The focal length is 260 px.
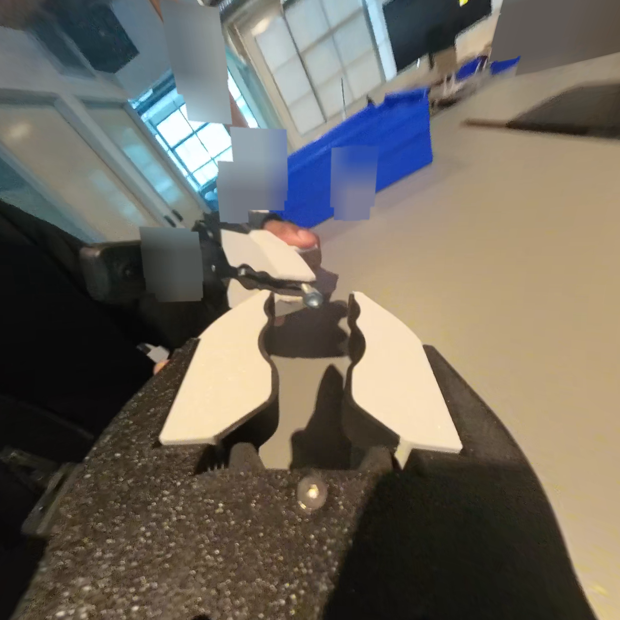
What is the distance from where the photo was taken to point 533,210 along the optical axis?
0.241 meters

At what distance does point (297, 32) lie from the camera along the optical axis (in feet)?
15.853

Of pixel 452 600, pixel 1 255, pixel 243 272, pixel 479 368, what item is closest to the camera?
pixel 452 600

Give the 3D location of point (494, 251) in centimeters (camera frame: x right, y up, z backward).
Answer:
(16.1, 5.1, -22.7)

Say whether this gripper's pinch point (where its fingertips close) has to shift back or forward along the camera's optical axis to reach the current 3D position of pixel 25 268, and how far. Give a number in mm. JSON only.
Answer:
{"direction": "forward", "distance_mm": 138}

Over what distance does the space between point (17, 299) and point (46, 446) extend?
148 mm

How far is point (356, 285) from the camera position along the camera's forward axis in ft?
0.955

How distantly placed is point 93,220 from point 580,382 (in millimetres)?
3019

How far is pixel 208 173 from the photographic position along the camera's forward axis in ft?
15.661

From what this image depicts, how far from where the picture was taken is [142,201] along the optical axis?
2.878 metres

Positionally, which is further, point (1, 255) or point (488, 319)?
point (1, 255)

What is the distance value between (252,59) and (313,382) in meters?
6.906

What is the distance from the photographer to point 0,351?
23.7 centimetres

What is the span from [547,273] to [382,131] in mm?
321

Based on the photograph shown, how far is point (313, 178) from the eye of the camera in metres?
0.426

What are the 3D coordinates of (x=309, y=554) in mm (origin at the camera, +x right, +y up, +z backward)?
(0, -39, -41)

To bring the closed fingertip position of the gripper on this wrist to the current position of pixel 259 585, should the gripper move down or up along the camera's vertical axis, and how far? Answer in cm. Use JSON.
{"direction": "down", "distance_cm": 5.1}

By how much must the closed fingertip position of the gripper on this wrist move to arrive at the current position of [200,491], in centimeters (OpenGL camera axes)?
(-2.0, -4.4, 9.5)

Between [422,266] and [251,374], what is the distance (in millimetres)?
232

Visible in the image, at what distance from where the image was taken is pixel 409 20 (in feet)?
13.188

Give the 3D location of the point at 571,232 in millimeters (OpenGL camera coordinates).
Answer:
(203, 60, -202)

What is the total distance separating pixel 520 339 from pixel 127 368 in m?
0.415

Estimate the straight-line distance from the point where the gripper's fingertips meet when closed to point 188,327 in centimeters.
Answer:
29.2

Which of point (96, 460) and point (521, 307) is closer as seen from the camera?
point (96, 460)

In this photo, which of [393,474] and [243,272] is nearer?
[393,474]

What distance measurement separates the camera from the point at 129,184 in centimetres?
277.7

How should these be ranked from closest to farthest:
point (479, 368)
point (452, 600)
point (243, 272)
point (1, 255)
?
1. point (452, 600)
2. point (479, 368)
3. point (243, 272)
4. point (1, 255)
